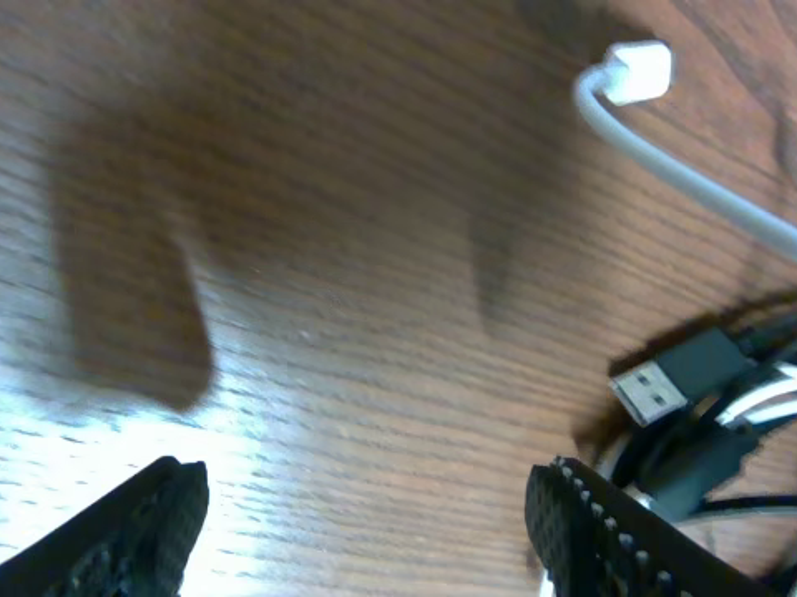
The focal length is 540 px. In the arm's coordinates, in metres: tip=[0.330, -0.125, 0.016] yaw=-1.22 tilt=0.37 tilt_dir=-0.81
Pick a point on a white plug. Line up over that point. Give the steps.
White plug: pixel (638, 60)
Where the gripper would land: (327, 416)
Gap right in the picture ≈ 0.064 m
Gap up in the picture ≈ 0.075 m
Picture right, in the arm's axes = (cos(yaw), sin(yaw)) = (cos(-1.22), sin(-1.22)) = (0.344, -0.939)
Picture up, in the arm's axes = (-sin(yaw), cos(yaw)) = (0.939, 0.344)
Move = gap right · picture right + gap up · picture up = 0.064 · (0.344, -0.939) + 0.075 · (0.939, 0.344) = (0.092, -0.034) m
New position = tip + move = (0.330, -0.125) + (0.092, -0.034) = (0.422, -0.159) m
Length of the move = √(0.092² + (-0.034)²) = 0.098 m
Lined up before the move (within 0.02 m)? 0.098 ≥ 0.02, so no
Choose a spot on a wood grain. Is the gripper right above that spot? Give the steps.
Wood grain: pixel (251, 237)
Where the gripper would land: (327, 416)
Gap right in the picture ≈ -0.015 m
Gap up in the picture ≈ 0.041 m
Picture right, in the arm's axes = (cos(yaw), sin(yaw)) = (cos(-1.22), sin(-1.22)) = (0.344, -0.939)
Picture up, in the arm's axes = (-sin(yaw), cos(yaw)) = (0.939, 0.344)
Move = gap right · picture right + gap up · picture up = -0.015 · (0.344, -0.939) + 0.041 · (0.939, 0.344) = (0.033, 0.028) m
New position = tip + move = (0.330, -0.125) + (0.033, 0.028) = (0.363, -0.097) m
Length of the move = √(0.033² + 0.028²) = 0.043 m
Lined up (within 0.02 m)? 0.043 ≥ 0.02, so no
